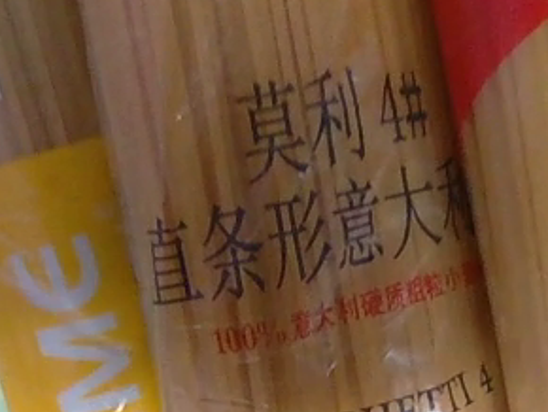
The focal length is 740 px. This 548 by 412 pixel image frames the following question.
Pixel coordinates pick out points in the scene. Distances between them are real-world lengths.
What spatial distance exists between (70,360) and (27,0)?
6.3 cm

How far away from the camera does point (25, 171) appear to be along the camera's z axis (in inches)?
5.07

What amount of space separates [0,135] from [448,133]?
77mm

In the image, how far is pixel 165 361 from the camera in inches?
4.78

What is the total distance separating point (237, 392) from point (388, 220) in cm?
3.7

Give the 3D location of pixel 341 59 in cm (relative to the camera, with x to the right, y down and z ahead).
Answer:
(1.1, -2.3, 11.9)

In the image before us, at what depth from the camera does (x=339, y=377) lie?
4.74 inches

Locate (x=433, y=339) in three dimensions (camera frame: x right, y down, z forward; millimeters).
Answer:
(27, 23, 127)

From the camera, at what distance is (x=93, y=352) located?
133 millimetres

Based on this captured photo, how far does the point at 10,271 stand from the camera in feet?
0.43

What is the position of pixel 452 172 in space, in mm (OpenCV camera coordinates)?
(31, -6, 128)

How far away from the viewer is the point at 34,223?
130 millimetres

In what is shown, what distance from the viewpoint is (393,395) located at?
123 mm

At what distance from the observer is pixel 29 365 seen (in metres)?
0.13

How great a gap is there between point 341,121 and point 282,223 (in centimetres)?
1.9

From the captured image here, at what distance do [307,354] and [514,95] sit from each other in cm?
5.2

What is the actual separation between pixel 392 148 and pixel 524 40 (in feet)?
0.09

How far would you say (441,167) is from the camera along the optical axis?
12.7 centimetres
